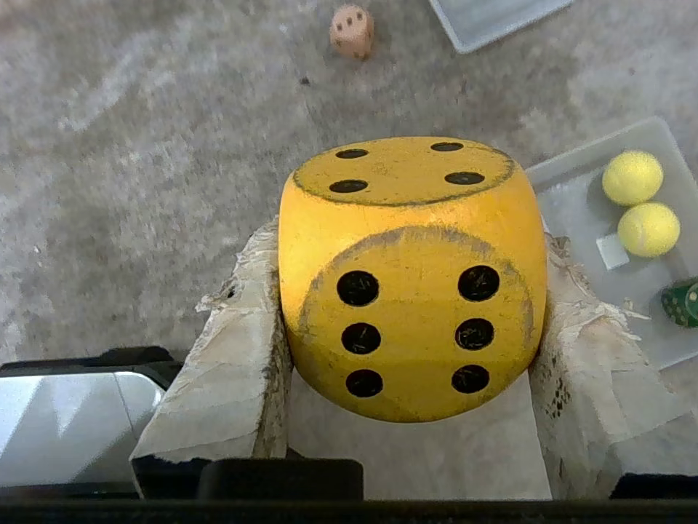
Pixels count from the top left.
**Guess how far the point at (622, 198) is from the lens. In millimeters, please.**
561

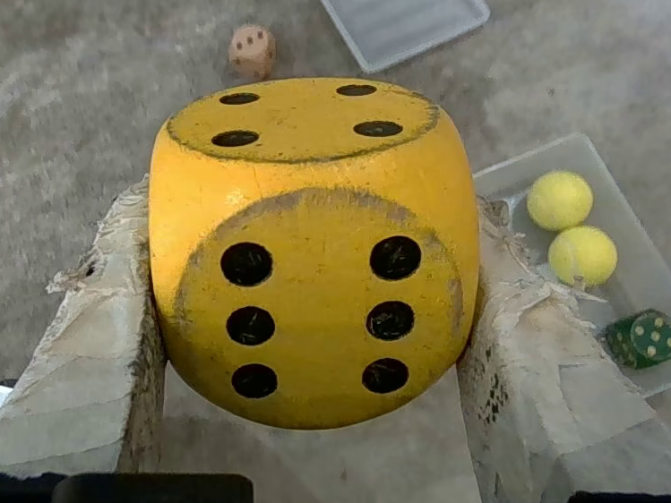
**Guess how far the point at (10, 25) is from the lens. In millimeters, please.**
766

